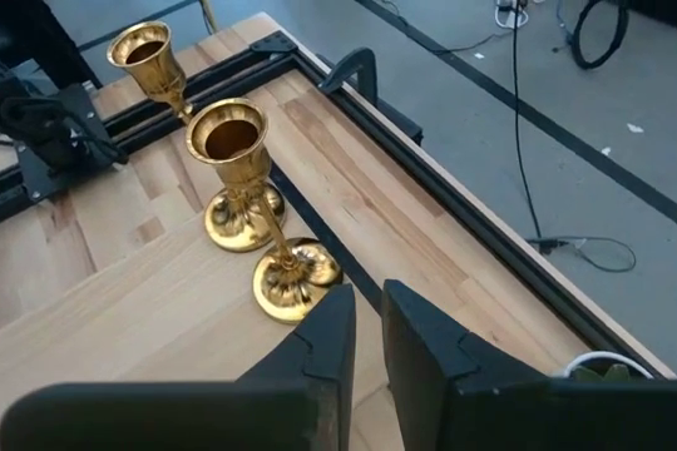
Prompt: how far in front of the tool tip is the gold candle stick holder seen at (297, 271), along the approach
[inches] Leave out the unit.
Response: 6.2

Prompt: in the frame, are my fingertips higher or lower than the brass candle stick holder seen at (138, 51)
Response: lower

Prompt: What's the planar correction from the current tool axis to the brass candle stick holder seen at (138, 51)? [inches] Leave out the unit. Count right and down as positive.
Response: (-4.3, -2.6)

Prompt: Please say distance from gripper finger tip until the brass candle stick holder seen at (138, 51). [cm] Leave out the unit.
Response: 17.9

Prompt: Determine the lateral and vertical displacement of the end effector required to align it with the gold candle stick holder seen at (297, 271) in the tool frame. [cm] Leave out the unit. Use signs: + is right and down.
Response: (-3.4, 7.1)

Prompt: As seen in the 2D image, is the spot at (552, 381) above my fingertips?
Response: no

